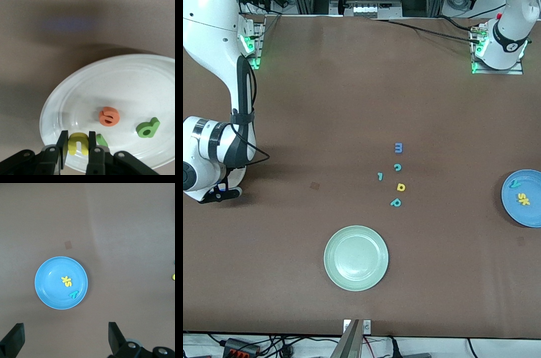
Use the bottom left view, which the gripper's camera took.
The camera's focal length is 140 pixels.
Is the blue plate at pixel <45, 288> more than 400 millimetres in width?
no

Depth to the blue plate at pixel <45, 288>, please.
The estimated depth of the blue plate at pixel <45, 288> from the camera is 0.549 metres.

